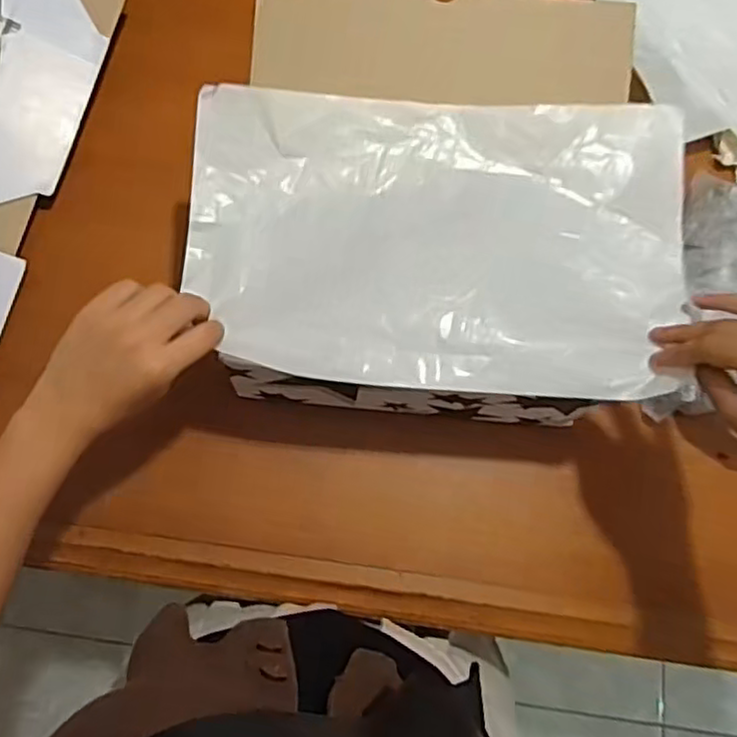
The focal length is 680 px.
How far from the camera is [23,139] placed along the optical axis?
55.5cm

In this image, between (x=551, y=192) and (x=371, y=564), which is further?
(x=371, y=564)

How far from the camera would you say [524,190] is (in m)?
0.51

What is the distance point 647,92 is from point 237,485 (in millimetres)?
489

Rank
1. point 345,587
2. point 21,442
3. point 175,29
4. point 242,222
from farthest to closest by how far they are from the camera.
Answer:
point 175,29
point 345,587
point 242,222
point 21,442

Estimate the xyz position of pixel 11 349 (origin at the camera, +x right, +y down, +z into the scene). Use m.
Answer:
(-0.316, -0.017, 0.567)

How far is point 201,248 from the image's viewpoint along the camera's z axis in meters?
0.48

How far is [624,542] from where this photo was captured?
0.59 meters

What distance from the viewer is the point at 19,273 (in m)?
0.56

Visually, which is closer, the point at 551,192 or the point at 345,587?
the point at 551,192

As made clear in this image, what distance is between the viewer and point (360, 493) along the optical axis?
56.9cm

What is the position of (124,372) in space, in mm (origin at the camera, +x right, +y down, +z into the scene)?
(-144, 2, 386)

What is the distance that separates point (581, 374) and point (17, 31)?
544 mm

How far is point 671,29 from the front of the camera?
0.66 metres

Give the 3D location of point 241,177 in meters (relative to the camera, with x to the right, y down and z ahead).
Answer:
(-0.095, -0.141, 0.487)

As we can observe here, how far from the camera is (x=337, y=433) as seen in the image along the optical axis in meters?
0.57

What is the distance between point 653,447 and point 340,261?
0.30m

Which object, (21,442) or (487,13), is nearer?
(21,442)

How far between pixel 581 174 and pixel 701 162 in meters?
0.20

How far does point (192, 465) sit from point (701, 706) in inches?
43.19

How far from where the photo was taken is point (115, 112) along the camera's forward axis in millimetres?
633

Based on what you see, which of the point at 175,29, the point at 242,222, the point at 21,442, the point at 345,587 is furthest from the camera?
the point at 175,29

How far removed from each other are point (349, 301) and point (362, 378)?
56 millimetres
